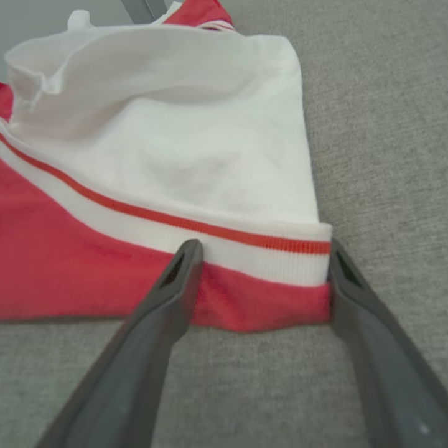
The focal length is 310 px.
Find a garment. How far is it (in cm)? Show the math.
Location: (141, 156)
Edge pixels: (90, 25), (90, 315)
Span in the image = 315 - 25 = 290 px
Real span: about 10.7 cm
Distance = focal length * real span / span in the image = 310 * 10.7 / 290 = 11.4 cm
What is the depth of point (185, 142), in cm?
11.9
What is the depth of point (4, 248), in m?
0.130
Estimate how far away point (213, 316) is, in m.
0.094
